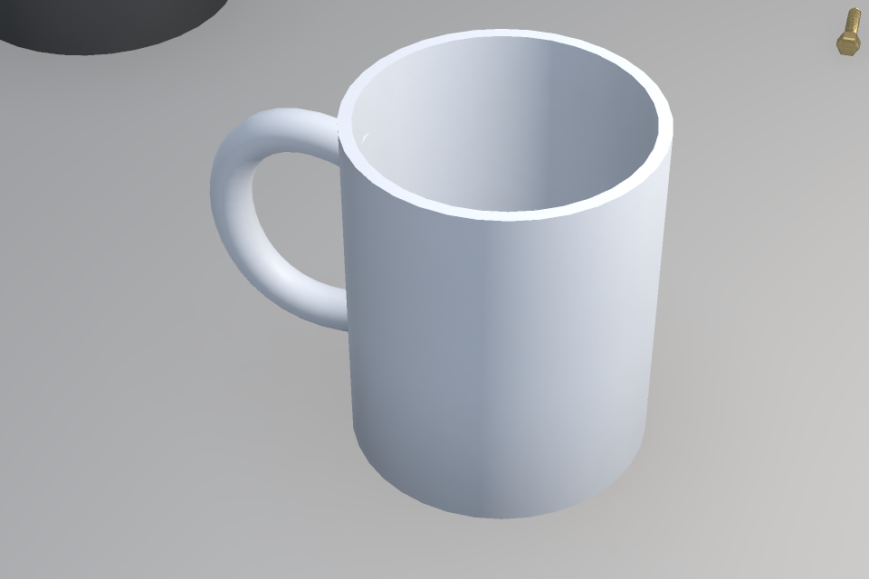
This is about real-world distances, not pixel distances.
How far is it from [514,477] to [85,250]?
0.490ft

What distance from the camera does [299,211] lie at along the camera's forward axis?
495 mm

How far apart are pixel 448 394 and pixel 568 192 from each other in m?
0.068

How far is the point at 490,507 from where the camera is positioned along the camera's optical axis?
1.327 feet

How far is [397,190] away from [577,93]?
6.7cm

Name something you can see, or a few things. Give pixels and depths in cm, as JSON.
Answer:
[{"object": "mug", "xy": [476, 300], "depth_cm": 36.5}]

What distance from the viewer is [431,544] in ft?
1.316

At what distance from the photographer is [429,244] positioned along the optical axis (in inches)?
14.18

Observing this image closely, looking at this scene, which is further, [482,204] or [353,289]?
[482,204]

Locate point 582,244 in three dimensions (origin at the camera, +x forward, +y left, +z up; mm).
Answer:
(360, -30, 9)

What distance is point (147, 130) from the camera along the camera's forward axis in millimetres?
525

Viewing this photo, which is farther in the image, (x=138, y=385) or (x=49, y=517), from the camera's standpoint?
(x=138, y=385)

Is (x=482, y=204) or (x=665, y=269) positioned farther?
(x=665, y=269)

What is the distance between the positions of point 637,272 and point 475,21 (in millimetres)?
211

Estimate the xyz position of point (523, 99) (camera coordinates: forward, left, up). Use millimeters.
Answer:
(414, -21, 44)

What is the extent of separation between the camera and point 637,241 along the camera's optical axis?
37.1 centimetres

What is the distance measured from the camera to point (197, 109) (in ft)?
1.750

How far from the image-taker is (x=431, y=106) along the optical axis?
0.411 m
